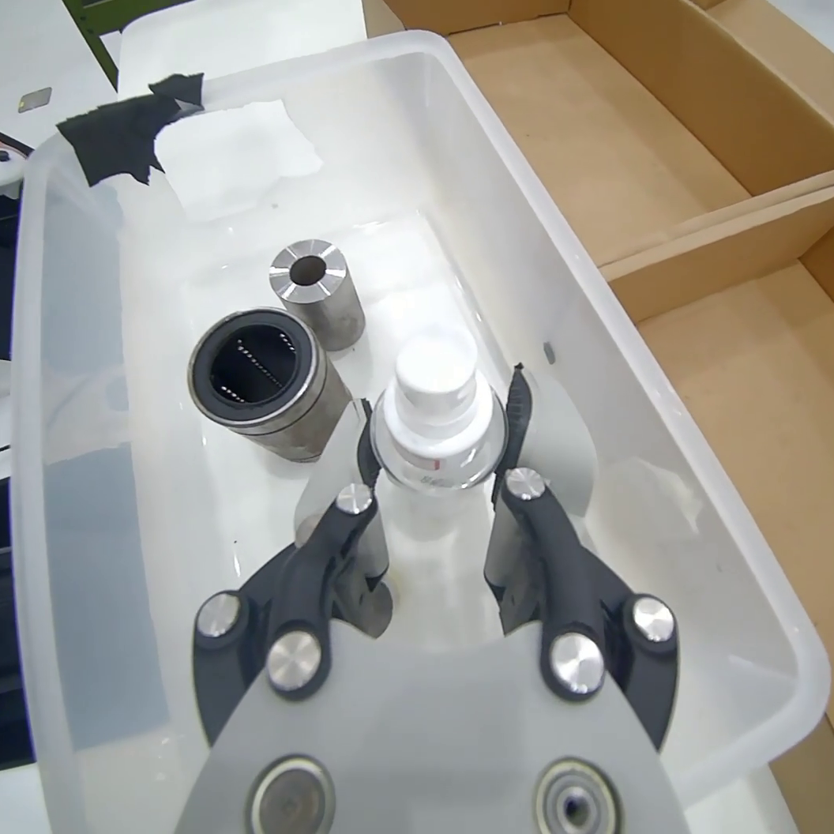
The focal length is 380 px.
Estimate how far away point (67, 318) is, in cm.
14.1
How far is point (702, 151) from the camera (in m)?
0.280
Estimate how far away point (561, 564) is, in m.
0.073
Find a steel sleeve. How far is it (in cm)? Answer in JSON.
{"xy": [315, 294], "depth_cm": 17.8}
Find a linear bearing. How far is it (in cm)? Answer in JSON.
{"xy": [264, 380], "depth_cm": 17.6}
